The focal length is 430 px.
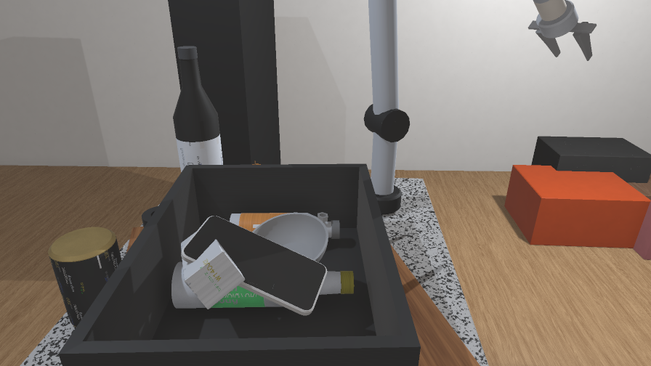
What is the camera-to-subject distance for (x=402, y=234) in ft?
2.467

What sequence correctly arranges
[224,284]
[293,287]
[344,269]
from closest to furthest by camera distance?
1. [224,284]
2. [293,287]
3. [344,269]

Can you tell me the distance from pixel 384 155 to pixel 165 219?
38.9 centimetres

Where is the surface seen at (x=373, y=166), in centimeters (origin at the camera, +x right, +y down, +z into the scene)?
(8.9, -3.0, 79.5)

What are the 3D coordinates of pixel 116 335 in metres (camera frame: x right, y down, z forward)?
(-0.208, 0.153, 0.430)

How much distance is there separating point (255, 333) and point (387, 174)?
1.258 feet

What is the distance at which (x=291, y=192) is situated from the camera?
28.70 inches

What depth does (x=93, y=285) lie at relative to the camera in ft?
1.690

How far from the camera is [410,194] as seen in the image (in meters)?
0.892

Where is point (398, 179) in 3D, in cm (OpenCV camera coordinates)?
(16.2, -0.7, 96.0)

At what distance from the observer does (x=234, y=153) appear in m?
1.810

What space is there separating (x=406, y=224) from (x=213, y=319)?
0.385 meters

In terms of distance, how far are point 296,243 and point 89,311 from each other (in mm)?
257

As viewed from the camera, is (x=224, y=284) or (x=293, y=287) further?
(x=293, y=287)

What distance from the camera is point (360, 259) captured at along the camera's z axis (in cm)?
67.5

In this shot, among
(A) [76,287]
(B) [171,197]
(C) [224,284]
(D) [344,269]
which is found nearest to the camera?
(C) [224,284]

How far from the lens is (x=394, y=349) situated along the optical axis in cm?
36.3

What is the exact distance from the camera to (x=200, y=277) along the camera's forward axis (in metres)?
0.412

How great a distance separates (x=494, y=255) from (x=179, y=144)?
2013 millimetres

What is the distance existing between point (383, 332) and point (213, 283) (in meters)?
0.195

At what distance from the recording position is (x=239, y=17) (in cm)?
157.9

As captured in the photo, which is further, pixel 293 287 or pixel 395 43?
pixel 395 43
